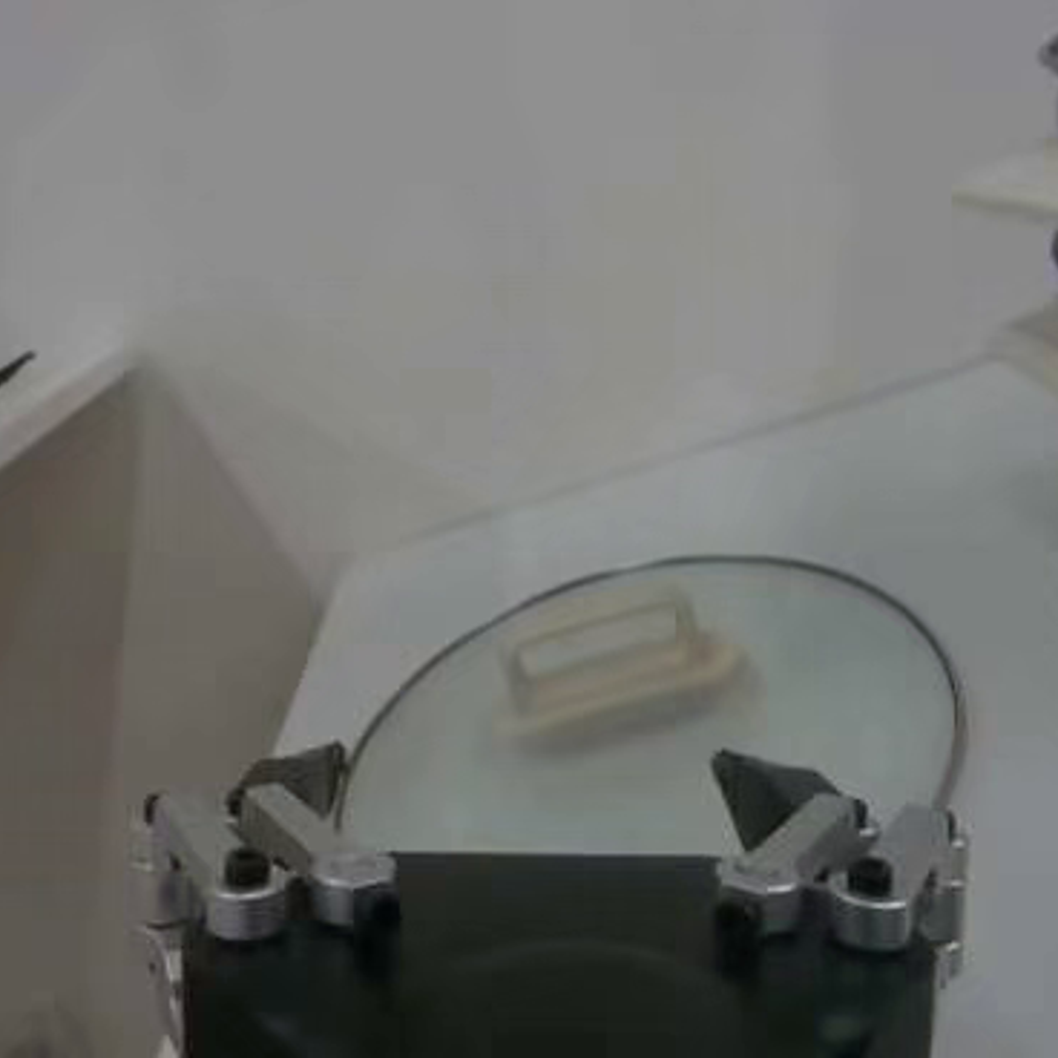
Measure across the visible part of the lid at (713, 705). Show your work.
Actual size ≈ 27.9 cm
Edges: (386, 705), (961, 705)
Apparent size = 961 − 386 = 575 px
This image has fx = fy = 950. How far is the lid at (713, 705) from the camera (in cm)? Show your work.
Distance = focal length × actual size ÷ apparent size = 950 × 27.9 ÷ 575 = 46.1 cm
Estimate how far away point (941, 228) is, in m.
0.595
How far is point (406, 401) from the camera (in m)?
0.665
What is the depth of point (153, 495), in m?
0.706
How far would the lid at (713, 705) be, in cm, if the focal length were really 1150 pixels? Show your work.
Distance = focal length × actual size ÷ apparent size = 1150 × 27.9 ÷ 575 = 55.8 cm
